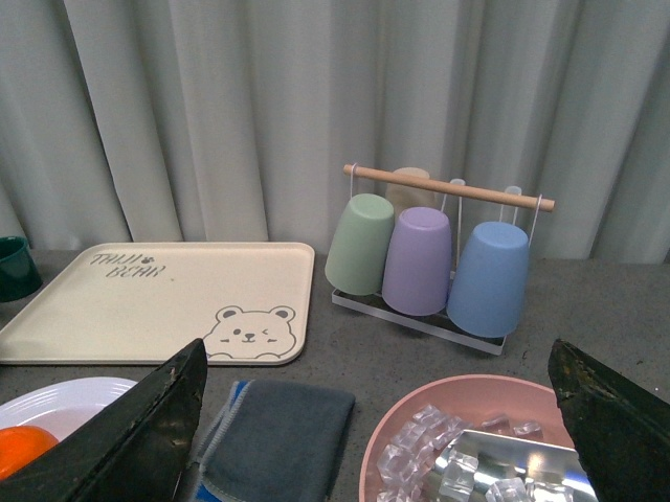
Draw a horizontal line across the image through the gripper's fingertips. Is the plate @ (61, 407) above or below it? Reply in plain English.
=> The plate @ (61, 407) appears below the gripper's fingertips in the image.
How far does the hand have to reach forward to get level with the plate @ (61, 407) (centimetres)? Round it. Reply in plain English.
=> Counting only the direction the gripper points, the plate @ (61, 407) is ahead of the jaw tips by 20 centimeters.
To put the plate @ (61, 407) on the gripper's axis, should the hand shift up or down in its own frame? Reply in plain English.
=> For pointing at the plate @ (61, 407), the required vertical shift in the gripper's frame is down.
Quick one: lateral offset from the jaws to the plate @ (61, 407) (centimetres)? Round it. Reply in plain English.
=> The horizontal offset in the image from the tool tip to the plate @ (61, 407) is 28 centimeters to the left.
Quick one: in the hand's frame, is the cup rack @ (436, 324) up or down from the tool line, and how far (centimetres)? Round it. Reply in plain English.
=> The up/down offset of the cup rack @ (436, 324) from the tool axis, in the tool frame, is 26 centimeters down.
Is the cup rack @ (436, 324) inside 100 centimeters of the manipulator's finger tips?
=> yes
